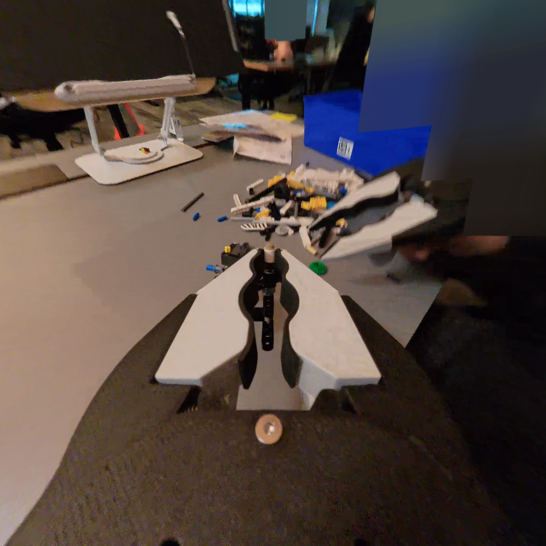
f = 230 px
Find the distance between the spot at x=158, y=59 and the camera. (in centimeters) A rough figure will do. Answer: 38cm.
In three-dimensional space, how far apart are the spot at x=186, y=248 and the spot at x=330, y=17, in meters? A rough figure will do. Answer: 6.74m.
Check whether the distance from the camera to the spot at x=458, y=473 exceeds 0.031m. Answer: Yes.
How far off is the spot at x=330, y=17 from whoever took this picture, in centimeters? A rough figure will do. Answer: 457cm.
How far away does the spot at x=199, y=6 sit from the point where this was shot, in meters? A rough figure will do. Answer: 0.40m.
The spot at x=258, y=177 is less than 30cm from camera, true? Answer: No.
